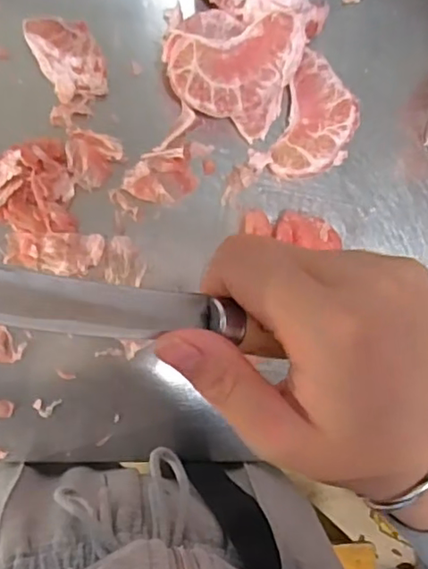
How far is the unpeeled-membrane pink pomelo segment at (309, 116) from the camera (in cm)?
49.3
